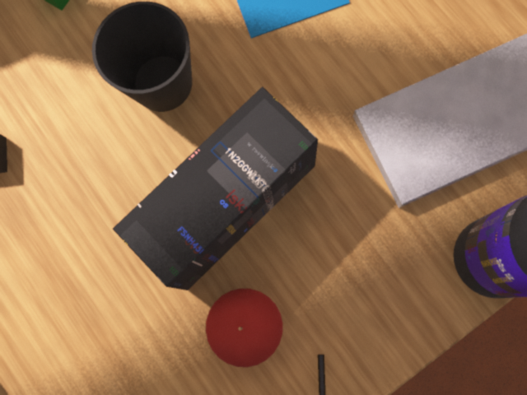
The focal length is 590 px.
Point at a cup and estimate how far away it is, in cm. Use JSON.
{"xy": [145, 54], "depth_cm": 59.6}
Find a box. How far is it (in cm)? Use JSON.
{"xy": [220, 192], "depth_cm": 48.2}
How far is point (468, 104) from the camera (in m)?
0.561
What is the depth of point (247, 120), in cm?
49.2
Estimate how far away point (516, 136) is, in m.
0.553
